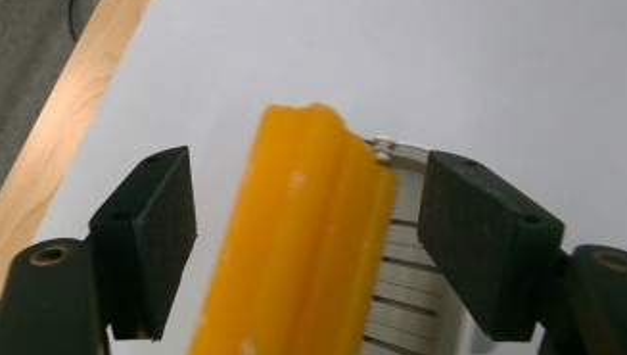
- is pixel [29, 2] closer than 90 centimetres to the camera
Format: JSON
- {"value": false}
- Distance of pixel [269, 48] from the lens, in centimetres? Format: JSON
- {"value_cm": 26}
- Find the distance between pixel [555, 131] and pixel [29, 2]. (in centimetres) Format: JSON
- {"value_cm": 144}
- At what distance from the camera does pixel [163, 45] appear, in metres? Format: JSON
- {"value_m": 0.27}
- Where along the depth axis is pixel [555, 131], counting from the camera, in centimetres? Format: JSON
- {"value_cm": 22}
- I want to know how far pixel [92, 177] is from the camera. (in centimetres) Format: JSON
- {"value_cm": 25}
